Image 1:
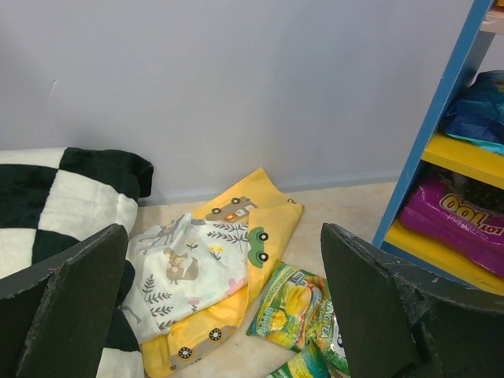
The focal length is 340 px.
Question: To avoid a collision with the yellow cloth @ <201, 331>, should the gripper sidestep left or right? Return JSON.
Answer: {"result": "right"}

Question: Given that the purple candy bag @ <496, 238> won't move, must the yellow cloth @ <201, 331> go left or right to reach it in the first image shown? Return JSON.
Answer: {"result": "right"}

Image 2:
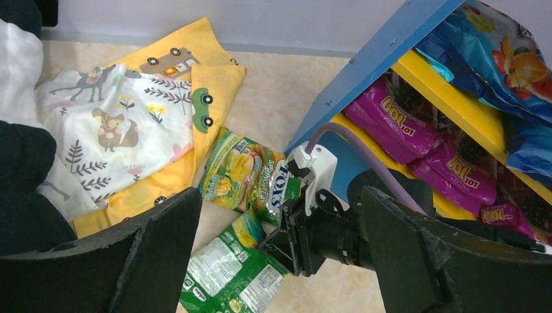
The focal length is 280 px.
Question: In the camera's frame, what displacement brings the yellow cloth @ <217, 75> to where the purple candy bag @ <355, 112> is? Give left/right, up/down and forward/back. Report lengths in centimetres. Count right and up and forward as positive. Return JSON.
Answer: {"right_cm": 22.5, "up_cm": -9.0, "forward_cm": -12.8}

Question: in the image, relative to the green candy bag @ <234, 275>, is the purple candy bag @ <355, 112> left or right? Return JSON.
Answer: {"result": "right"}

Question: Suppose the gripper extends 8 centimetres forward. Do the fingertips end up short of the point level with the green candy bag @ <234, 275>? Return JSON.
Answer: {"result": false}

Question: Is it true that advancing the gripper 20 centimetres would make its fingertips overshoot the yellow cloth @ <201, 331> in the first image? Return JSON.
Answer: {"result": true}

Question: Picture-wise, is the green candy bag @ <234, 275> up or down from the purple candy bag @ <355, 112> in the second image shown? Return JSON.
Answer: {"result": "down"}

